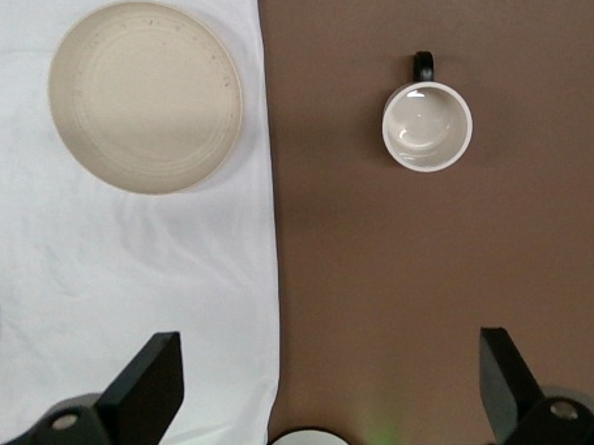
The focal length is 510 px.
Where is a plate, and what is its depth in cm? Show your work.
Location: (145, 94)
Endpoints: (50, 97), (242, 97)
Size in pixels = 242 − 50 = 192 px
Physical size ≈ 22.3 cm
Depth = focal length × physical size ÷ size in pixels = 510 × 22.3 ÷ 192 = 59.2 cm
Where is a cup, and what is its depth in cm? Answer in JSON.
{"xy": [427, 119], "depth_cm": 61.3}
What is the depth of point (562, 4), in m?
0.59
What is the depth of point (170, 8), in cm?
58.3
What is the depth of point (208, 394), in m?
0.69
